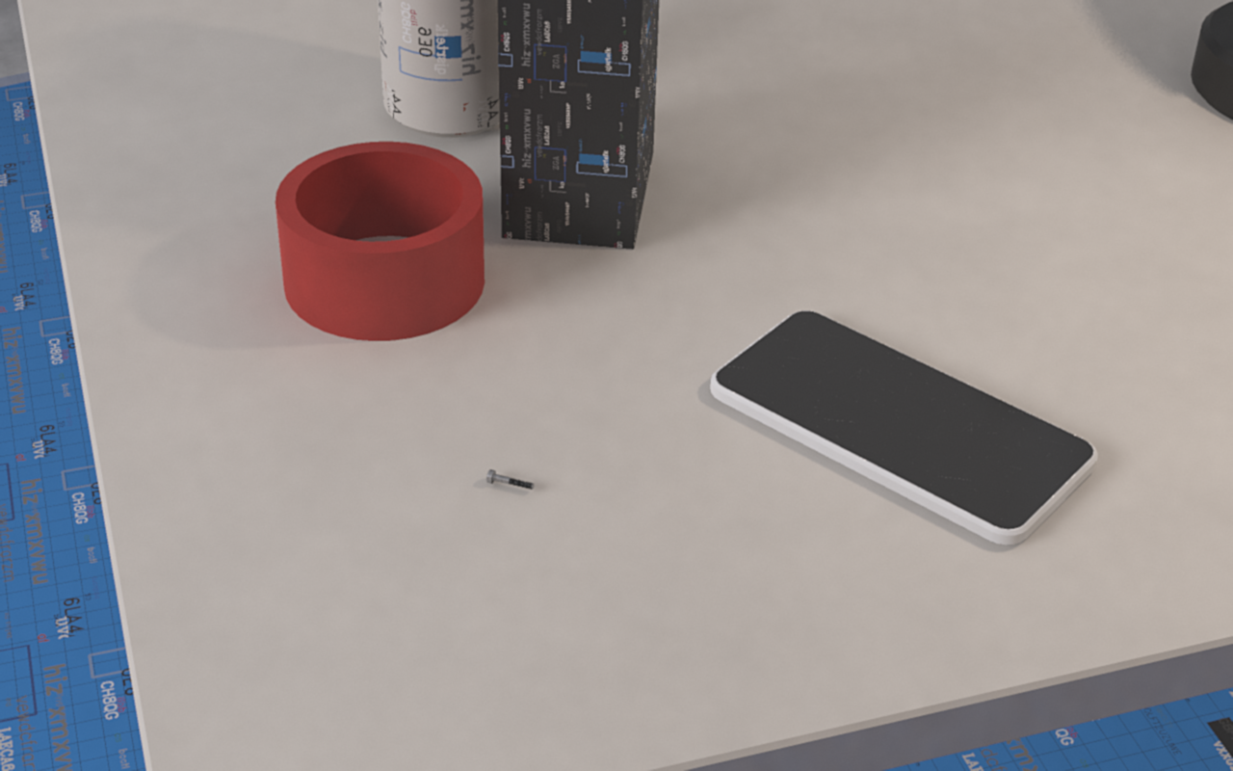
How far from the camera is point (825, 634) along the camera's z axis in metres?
0.753

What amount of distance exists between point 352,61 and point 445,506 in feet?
1.234

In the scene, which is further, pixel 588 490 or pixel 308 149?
pixel 308 149

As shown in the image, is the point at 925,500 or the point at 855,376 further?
the point at 855,376

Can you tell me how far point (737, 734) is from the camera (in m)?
0.712

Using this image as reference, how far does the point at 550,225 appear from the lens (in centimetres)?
95.1

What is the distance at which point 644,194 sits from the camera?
0.990 metres

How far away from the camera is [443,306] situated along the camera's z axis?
2.933 ft

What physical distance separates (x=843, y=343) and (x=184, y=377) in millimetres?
292

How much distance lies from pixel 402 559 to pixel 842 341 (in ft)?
0.759

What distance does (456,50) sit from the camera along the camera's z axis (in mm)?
995

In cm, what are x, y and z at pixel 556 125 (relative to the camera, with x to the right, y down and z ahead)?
(-2.8, -12.0, 91.6)

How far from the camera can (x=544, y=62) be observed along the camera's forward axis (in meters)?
0.896

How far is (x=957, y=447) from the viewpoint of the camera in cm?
82.9

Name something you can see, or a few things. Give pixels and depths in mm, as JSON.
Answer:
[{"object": "bolt", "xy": [508, 480], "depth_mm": 813}]

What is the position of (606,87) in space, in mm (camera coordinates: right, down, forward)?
(-5, -136, 901)

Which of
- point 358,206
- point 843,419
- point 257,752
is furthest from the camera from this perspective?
point 358,206

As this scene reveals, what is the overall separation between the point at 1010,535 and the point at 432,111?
39.4cm
